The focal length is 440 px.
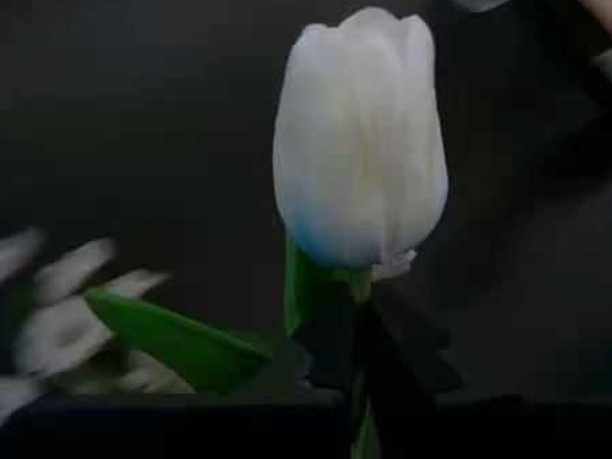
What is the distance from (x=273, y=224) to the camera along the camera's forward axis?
1.031 feet

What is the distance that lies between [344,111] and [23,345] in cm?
24.4

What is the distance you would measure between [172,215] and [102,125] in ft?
0.268

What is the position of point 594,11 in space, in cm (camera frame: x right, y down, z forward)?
(33.9, -25.6, 50.2)

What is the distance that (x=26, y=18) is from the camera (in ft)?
1.065

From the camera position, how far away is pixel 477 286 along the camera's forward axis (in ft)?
1.113

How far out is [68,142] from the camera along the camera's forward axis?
29.8 cm

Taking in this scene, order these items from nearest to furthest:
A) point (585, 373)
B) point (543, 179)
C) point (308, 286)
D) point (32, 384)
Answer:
point (308, 286)
point (32, 384)
point (585, 373)
point (543, 179)

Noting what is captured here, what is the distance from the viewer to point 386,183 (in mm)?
90

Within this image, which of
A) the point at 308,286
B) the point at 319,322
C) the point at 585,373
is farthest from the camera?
the point at 585,373

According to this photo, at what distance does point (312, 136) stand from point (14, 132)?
28.1 cm

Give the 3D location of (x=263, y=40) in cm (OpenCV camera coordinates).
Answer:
(-3.6, -16.1, 37.6)

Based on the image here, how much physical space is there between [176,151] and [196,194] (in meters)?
0.036

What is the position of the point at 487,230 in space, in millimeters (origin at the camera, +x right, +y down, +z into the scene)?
(151, 1, 362)

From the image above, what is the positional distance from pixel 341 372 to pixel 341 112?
0.050m

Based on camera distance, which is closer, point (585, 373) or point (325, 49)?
point (325, 49)

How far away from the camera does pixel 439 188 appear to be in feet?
0.310

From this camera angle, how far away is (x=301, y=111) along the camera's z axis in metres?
0.091

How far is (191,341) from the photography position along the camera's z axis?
112 mm

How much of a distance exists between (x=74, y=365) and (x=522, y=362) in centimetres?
30.2

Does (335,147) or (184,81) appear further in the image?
(184,81)

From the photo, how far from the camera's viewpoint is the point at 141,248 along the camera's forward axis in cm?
28.4
